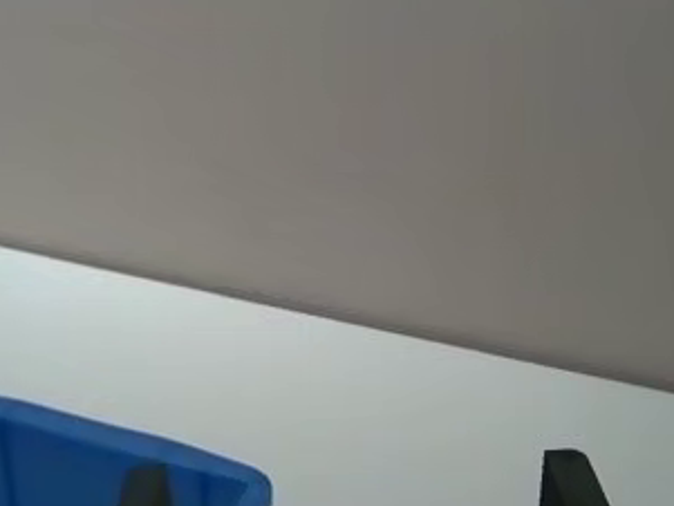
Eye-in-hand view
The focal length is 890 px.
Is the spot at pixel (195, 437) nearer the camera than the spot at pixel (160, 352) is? yep
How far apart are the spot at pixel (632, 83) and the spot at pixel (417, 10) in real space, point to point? ~5.2 inches
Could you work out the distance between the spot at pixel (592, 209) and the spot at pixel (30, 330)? ~14.5 inches
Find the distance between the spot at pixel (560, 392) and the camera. ~21.2 inches
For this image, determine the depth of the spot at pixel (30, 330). ~22.7 inches
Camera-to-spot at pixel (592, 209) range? ~21.5 inches
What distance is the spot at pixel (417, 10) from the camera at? ~20.9 inches
